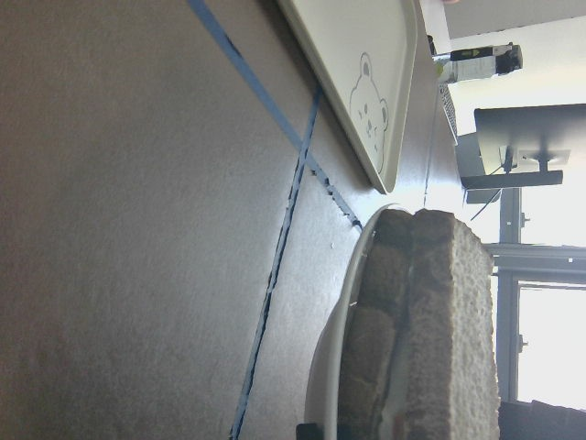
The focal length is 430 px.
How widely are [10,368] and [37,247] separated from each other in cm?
3.9

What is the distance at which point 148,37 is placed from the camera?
0.596 ft

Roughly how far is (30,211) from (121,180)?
0.125ft

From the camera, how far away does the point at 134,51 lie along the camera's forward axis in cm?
17.5

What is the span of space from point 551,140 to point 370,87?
0.889 meters

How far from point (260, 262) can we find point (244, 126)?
0.082 meters

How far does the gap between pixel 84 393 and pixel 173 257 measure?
0.214 ft

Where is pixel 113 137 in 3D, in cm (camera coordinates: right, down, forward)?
(-7.0, -3.4, 16.7)

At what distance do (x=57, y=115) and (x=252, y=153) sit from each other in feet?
0.393

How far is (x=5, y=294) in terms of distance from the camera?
0.434ft

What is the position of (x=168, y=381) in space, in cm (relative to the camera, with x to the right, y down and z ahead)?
(-5.7, 7.3, 19.5)

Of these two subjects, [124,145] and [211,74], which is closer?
[124,145]

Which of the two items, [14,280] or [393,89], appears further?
[393,89]

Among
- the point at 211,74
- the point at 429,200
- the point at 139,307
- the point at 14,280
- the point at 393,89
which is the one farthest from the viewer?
the point at 429,200

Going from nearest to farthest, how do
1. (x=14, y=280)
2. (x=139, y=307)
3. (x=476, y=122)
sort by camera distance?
(x=14, y=280), (x=139, y=307), (x=476, y=122)

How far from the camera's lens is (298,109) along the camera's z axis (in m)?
0.303

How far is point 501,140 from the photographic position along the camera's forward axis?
45.47 inches

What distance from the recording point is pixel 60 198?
0.148m

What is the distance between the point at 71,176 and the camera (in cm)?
15.2

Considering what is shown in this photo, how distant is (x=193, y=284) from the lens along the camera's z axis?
209 millimetres

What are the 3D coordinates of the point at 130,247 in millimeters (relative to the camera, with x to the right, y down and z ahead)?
(-67, 10, 174)

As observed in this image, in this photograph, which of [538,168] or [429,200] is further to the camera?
[538,168]

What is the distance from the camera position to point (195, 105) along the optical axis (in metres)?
0.208
